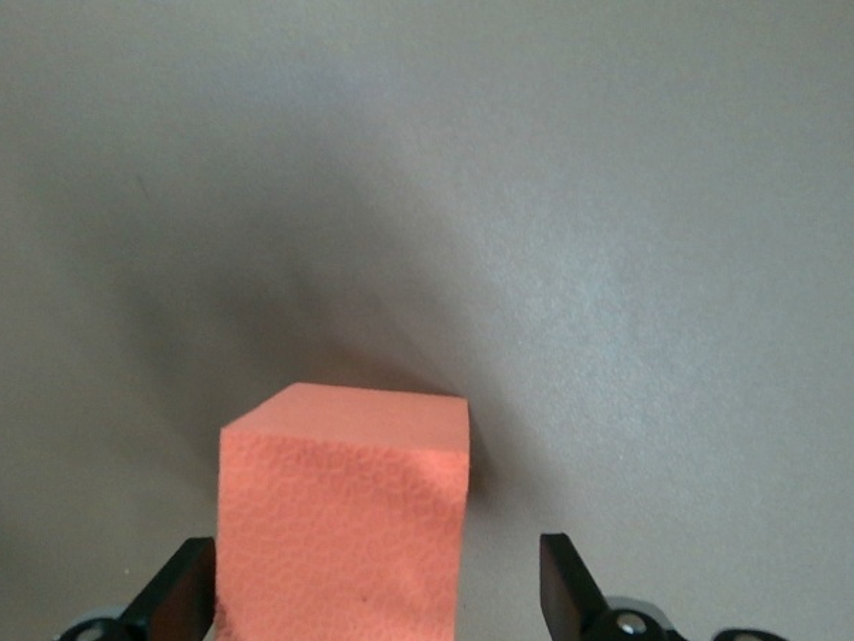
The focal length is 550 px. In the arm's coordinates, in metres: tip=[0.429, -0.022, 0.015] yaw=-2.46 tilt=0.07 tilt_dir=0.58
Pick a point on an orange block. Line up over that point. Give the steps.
Orange block: at (342, 502)
Where the gripper would land: (379, 542)
Error right in the picture: about -0.003 m
Error up in the picture: about 0.028 m
Picture right, in the arm's axes = (cos(yaw), sin(yaw)) = (cos(-2.46), sin(-2.46)) = (-0.777, -0.630)
Picture up, in the arm's axes = (-sin(yaw), cos(yaw)) = (0.630, -0.777)
Move = error right * picture right + error up * picture up = -0.003 * (-0.777, -0.630) + 0.028 * (0.630, -0.777) = (0.020, -0.020) m
Goal = tip + move = (0.429, -0.022) + (0.020, -0.020) = (0.449, -0.042) m
Distance to move = sqrt(0.020^2 + (-0.020)^2) = 0.028 m
Lined up before moving (within 0.02 m)? 0.028 >= 0.02, so no
